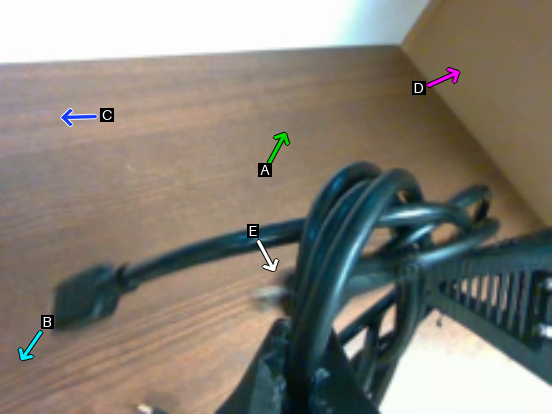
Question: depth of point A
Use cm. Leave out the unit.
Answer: 61.5

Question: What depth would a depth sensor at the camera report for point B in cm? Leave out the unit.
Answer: 35.7

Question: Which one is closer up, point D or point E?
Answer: point E

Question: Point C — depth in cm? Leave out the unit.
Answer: 50.0

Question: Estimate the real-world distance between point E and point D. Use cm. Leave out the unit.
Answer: 66.1

